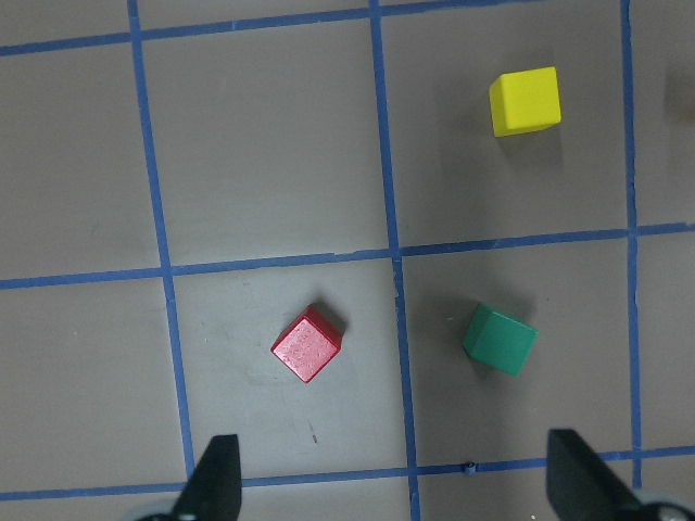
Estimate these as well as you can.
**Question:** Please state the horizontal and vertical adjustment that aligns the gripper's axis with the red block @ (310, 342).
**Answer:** left 5.4 centimetres and down 5.5 centimetres

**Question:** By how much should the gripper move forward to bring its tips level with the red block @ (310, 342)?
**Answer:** approximately 31.7 centimetres

